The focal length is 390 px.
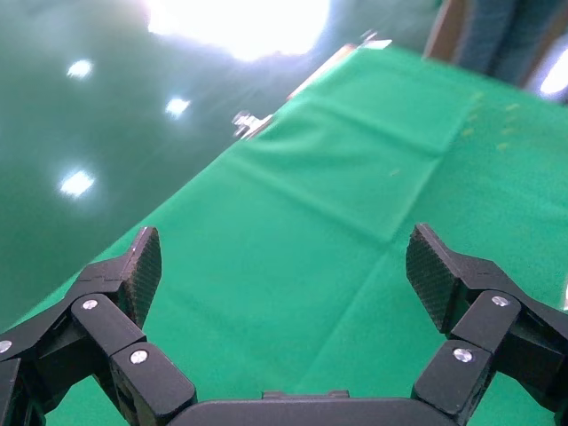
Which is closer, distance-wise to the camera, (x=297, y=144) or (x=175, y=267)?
(x=175, y=267)

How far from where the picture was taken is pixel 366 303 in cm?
54.1

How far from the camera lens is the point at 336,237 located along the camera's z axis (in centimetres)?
60.3

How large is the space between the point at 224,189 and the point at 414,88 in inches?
21.96

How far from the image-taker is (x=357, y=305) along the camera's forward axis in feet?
1.759

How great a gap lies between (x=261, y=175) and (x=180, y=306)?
0.267 meters

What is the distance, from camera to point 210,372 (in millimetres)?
446

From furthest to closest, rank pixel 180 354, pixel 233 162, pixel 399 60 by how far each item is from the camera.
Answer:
pixel 399 60, pixel 233 162, pixel 180 354

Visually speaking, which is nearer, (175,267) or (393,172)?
(175,267)

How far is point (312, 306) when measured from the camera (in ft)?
1.712

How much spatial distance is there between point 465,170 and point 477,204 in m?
0.085

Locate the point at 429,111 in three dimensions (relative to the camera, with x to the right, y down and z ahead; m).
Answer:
(0.318, -0.222, 0.868)

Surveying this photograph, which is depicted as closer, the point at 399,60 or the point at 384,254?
the point at 384,254

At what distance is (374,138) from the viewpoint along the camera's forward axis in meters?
0.776

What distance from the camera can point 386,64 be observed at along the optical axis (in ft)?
3.151

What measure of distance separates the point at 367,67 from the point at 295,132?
0.326 m

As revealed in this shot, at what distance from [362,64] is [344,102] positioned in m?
0.173

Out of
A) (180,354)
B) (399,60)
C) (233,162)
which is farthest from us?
(399,60)

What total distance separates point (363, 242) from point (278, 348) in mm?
220

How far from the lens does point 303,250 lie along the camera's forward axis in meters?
0.574

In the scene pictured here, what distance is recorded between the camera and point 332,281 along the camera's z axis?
1.809 ft

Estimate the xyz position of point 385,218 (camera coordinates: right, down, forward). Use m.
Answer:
(0.166, 0.010, 0.649)

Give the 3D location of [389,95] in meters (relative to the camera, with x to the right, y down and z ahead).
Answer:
(0.233, -0.262, 0.879)
